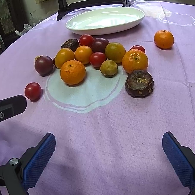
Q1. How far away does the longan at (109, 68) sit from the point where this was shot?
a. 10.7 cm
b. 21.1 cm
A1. b

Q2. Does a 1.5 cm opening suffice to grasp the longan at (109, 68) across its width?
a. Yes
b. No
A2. b

